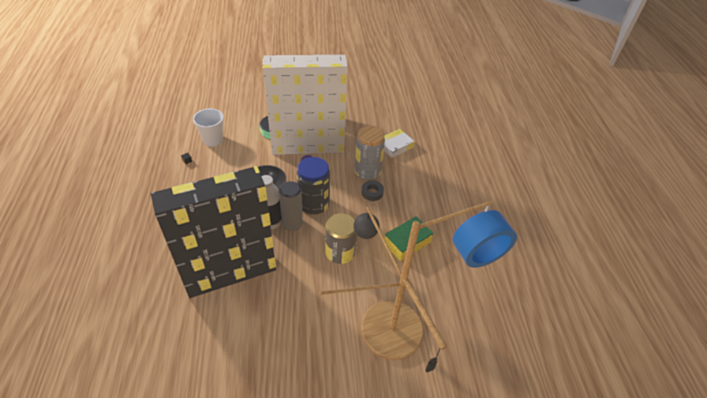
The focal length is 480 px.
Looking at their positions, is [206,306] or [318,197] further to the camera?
[318,197]

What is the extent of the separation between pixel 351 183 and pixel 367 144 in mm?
136

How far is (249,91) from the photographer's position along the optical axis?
1604 mm

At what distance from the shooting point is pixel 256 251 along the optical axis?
105.0 cm

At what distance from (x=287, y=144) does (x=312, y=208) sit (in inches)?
9.80

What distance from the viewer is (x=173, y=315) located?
3.426ft

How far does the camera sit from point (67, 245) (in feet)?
3.787

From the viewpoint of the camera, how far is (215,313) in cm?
105.1

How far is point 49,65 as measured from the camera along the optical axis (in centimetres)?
164.7

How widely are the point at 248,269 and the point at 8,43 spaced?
4.593 feet

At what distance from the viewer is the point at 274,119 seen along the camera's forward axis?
1.307 metres

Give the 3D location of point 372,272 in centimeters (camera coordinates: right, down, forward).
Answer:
(4.6, 17.7, 114.3)

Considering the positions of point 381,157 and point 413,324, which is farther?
point 381,157

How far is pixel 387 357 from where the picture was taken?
0.991m

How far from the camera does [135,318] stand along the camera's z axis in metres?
1.035

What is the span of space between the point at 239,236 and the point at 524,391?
0.664m

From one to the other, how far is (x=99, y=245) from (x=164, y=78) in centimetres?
70.8

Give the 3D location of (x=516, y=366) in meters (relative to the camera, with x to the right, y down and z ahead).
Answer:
(0.344, 0.352, 1.004)

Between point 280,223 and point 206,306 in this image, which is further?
point 280,223

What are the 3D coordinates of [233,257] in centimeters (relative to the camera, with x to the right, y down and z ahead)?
(-26.1, 12.8, 103.3)

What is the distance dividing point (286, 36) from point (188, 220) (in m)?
1.166
